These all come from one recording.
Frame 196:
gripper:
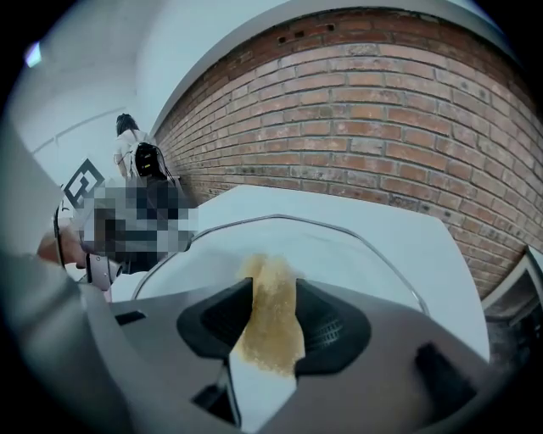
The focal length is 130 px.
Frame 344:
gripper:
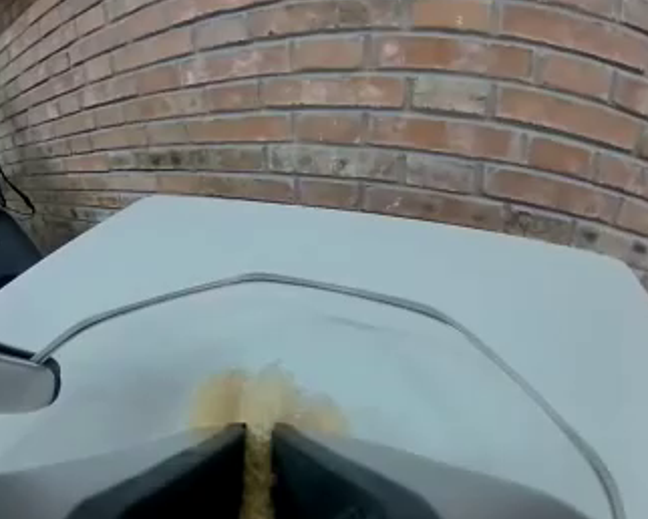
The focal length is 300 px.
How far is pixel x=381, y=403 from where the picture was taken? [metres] Estimated at 0.205 metres.
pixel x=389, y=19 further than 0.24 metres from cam Yep
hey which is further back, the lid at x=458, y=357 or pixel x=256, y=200 Pixel x=256, y=200, I'd say.
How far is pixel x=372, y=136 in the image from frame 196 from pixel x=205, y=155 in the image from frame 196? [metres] Roughly 1.072 metres in a straight line.
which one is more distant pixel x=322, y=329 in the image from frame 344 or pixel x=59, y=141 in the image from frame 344 The farther one is pixel x=59, y=141 in the image from frame 344.
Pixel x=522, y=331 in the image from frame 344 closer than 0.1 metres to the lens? Nope
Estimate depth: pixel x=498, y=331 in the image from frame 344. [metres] Approximately 0.267 metres.
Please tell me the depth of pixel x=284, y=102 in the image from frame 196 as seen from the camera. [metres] Maybe 0.426 metres.
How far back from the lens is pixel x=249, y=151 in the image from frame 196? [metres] Close to 0.660 metres.
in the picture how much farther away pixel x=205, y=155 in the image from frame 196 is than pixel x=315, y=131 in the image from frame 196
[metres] Approximately 0.475 metres.
